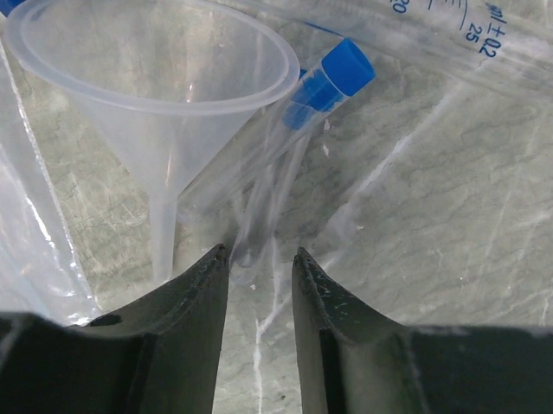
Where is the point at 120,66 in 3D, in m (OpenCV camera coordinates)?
(-0.050, -0.045, 0.119)

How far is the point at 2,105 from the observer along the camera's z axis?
0.408ft

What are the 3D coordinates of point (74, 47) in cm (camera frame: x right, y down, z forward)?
(-6.3, -5.0, 11.6)

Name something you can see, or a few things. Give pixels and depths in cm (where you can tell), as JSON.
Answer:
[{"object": "blue-capped tube", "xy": [331, 79], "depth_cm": 9.3}, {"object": "graduated tube", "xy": [516, 47], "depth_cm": 11.8}, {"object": "clear tube", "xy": [251, 232]}, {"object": "translucent funnel", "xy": [152, 77], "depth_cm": 12.1}]

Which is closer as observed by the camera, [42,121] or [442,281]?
[42,121]

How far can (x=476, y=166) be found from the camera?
0.136m

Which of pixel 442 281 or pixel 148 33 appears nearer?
pixel 148 33

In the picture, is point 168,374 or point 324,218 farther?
point 324,218

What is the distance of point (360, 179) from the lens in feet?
0.454

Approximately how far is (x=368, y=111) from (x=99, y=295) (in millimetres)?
135

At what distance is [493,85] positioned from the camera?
12.3 centimetres

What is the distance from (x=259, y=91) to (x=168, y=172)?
39 mm

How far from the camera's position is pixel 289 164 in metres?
0.135

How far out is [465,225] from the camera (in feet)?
0.486

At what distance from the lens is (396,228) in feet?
0.487

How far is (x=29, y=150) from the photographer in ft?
0.432

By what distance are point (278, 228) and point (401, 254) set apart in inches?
2.07
